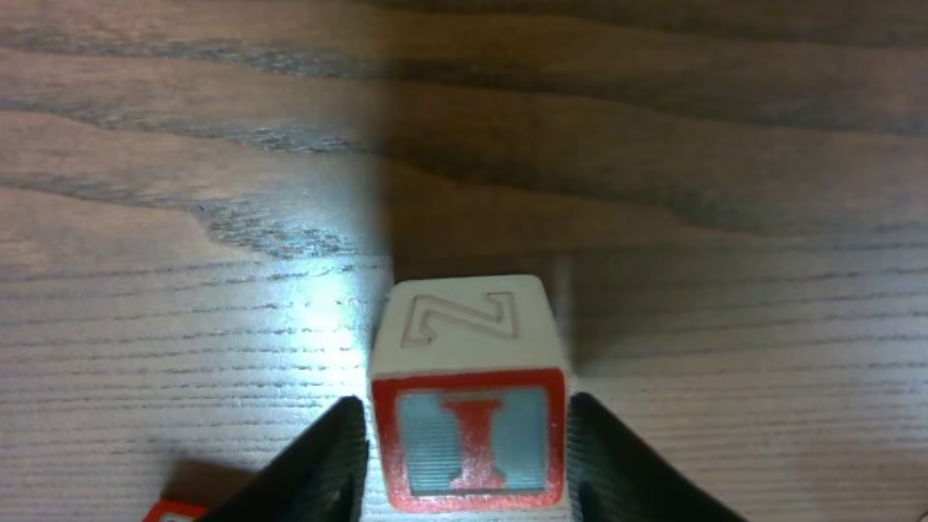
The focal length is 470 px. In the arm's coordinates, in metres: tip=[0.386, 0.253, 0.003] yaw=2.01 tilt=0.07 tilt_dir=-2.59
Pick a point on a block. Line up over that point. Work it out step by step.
Block: pixel (469, 360)
Going straight down, the gripper lands at: (458, 431)
Gap right in the image ~ 0.002 m
Gap up in the image ~ 0.025 m
Image right, in the arm's axes = (cos(yaw), sin(yaw)) = (cos(2.01), sin(2.01)) = (-0.425, 0.905)
Image up, in the arm's axes = (-sin(yaw), cos(yaw)) = (-0.905, -0.425)
Move = gap right * image right + gap up * image up = 0.002 * (-0.425, 0.905) + 0.025 * (-0.905, -0.425) = (-0.023, -0.009) m
Goal = tip + move = (0.386, 0.253) + (-0.023, -0.009) = (0.363, 0.244) m
Length of the move = sqrt((-0.023)**2 + (-0.009)**2) = 0.025 m
Lined up to begin with (within 0.02 m)? 0.025 >= 0.02, so no
